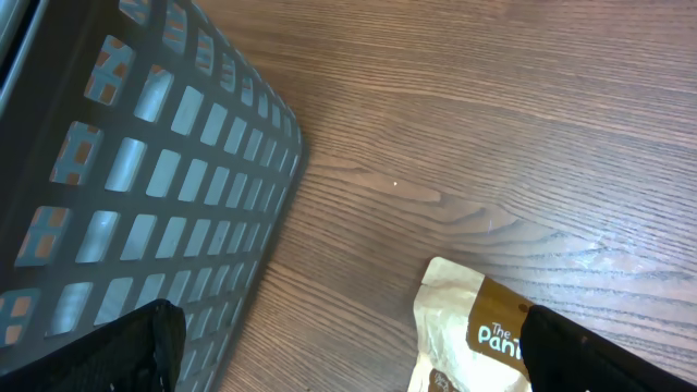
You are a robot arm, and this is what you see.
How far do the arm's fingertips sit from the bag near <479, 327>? ~194 millimetres
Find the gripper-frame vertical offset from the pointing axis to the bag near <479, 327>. 124 millimetres down
